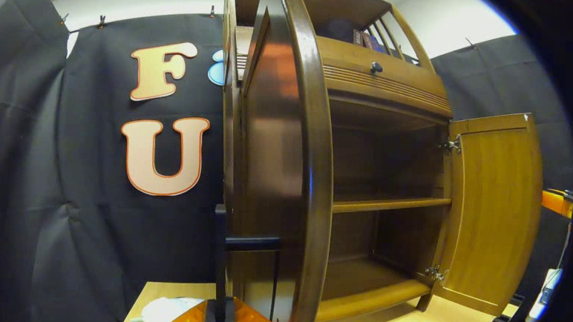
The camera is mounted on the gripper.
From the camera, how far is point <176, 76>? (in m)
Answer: 0.641 m.
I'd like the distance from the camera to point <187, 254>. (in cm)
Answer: 59.7 cm.
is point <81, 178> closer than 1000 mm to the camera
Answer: Yes.
